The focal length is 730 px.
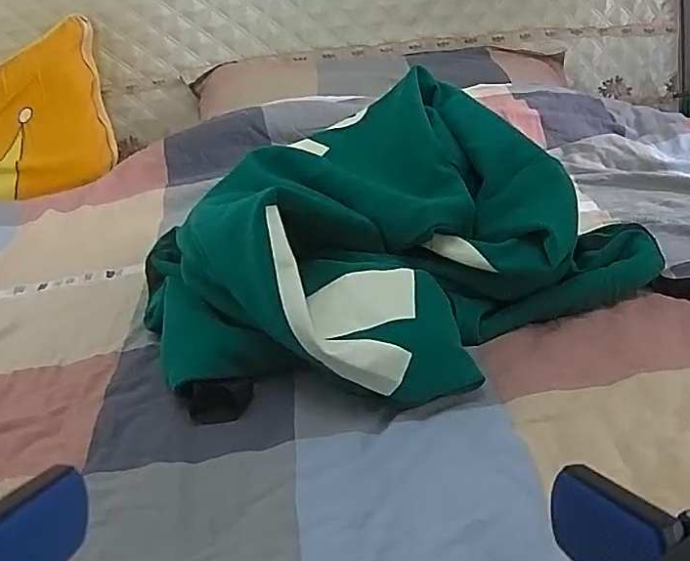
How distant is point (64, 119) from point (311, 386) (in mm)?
887

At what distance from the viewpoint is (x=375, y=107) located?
77.2 centimetres

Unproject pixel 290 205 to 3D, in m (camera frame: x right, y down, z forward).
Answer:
(-0.042, -0.058, 0.558)

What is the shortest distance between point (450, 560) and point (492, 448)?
0.349 feet

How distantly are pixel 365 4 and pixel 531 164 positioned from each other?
30.68 inches

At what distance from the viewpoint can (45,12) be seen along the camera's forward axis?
1.278m

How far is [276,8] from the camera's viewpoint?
4.280ft

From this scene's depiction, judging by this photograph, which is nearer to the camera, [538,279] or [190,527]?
[190,527]

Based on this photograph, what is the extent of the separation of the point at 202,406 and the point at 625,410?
0.318 m

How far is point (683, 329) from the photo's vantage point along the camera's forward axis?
587mm

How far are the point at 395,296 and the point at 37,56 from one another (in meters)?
1.018

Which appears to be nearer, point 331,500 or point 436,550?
point 436,550

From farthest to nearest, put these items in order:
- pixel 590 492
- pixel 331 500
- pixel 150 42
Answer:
pixel 150 42
pixel 331 500
pixel 590 492

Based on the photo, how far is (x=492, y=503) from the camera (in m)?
0.422

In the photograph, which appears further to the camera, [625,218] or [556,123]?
[556,123]

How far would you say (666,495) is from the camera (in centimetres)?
40.0

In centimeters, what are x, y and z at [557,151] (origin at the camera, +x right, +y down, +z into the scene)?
(31.0, -18.8, 101.6)

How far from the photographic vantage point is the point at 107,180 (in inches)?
42.38

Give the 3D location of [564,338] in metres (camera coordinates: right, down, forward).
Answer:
(0.188, 0.049, 0.602)

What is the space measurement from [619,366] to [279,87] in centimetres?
84.3

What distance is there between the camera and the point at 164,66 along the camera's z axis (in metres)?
1.327

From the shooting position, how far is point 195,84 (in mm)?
1337

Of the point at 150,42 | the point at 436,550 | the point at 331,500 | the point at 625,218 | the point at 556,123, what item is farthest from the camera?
the point at 150,42
